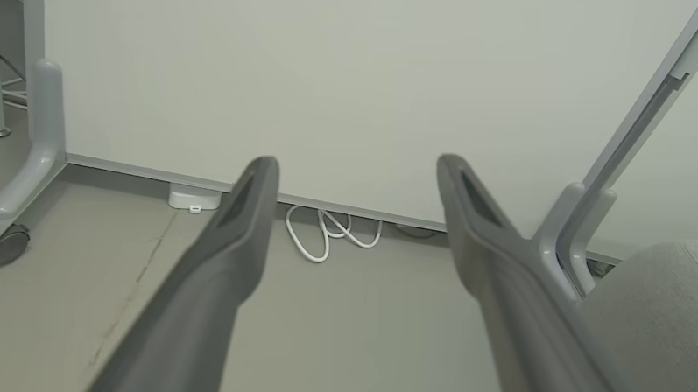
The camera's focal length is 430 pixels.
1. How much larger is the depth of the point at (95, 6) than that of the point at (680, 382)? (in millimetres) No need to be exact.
Just about 105 mm.
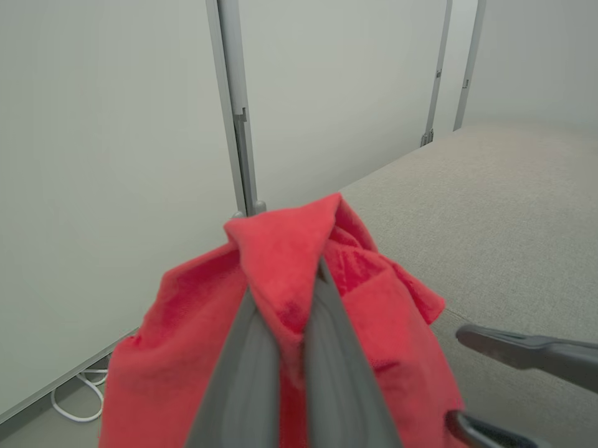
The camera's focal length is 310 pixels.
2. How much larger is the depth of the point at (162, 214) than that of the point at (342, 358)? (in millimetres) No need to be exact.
Just about 600 mm.
